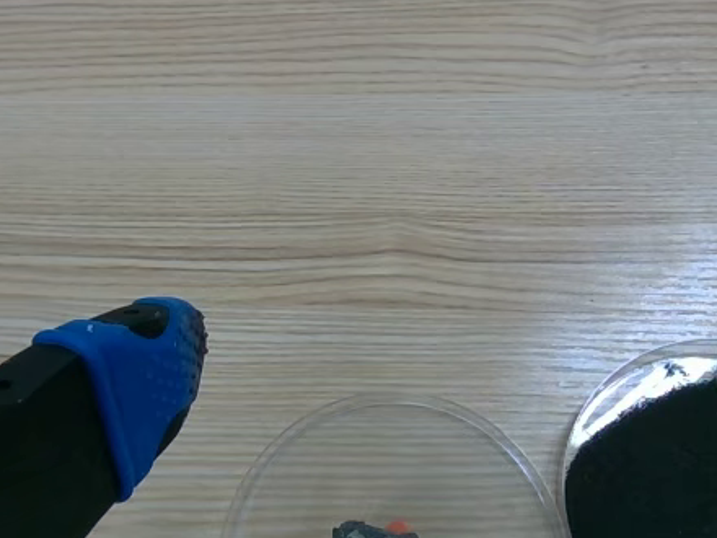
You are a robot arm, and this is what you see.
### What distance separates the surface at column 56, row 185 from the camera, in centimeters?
24.8 centimeters

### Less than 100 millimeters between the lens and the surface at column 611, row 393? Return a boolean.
false

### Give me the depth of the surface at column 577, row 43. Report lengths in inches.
9.9 inches

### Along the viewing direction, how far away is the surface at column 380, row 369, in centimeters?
20.1 centimeters

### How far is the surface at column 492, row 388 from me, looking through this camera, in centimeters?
19.4 centimeters

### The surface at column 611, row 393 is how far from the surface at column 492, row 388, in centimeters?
3.6 centimeters

